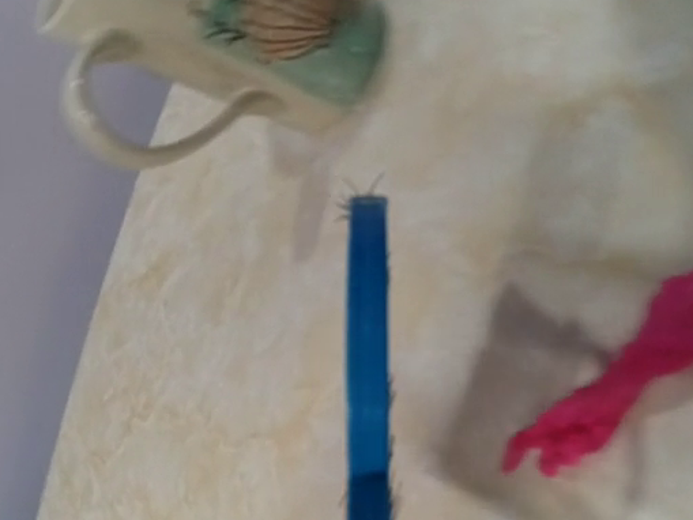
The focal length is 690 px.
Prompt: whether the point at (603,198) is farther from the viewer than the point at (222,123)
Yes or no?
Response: no

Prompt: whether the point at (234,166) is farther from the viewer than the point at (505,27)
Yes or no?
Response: yes

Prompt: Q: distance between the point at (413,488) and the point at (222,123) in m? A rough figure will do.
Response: 0.17 m

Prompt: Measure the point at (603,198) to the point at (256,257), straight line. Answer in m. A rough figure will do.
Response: 0.19 m

